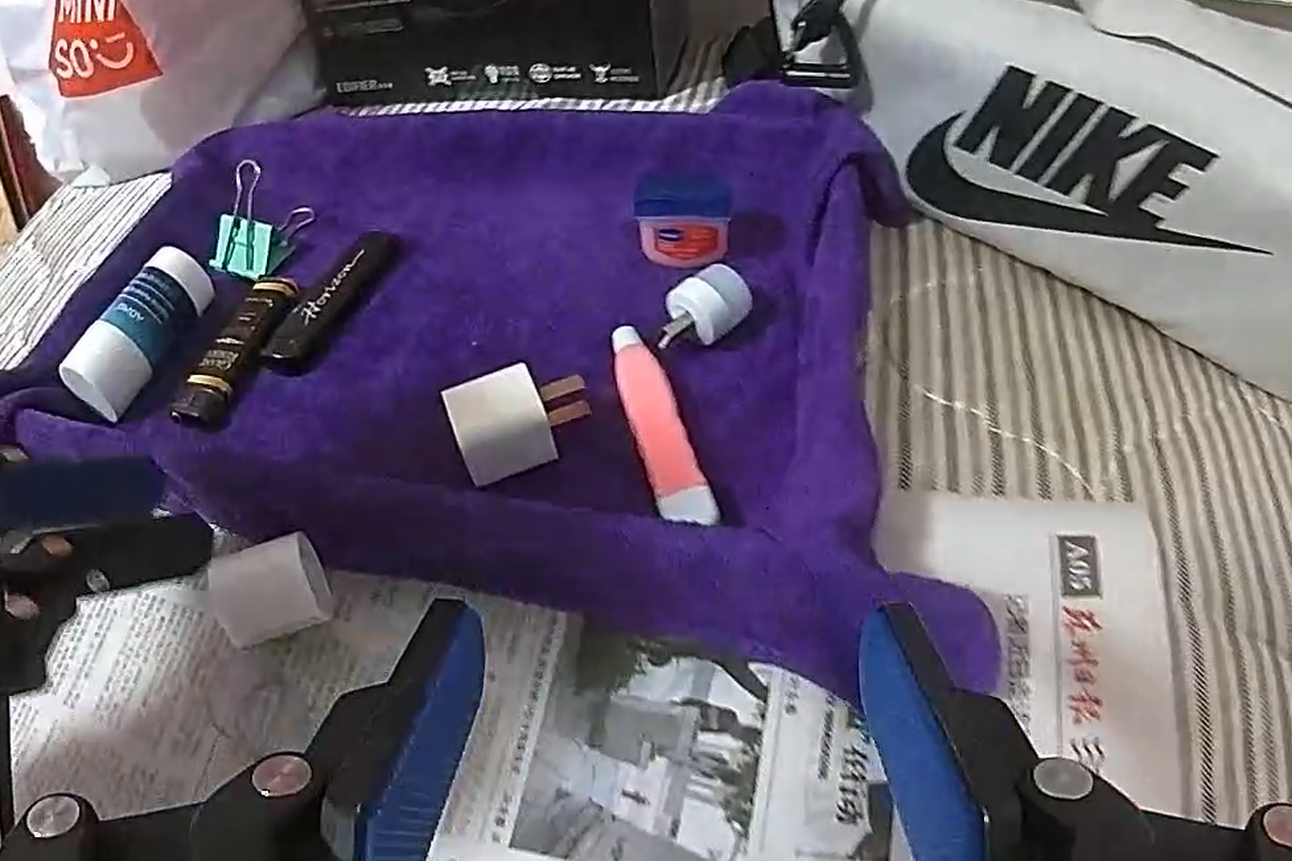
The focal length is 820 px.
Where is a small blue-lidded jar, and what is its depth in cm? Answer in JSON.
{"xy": [681, 213], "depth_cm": 29.6}
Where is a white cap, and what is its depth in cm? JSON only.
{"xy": [270, 588], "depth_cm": 21.1}
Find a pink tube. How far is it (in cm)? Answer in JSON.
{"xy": [644, 386], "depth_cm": 26.4}
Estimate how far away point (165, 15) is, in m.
0.337
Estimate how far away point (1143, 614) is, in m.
0.203
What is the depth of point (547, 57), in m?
0.412
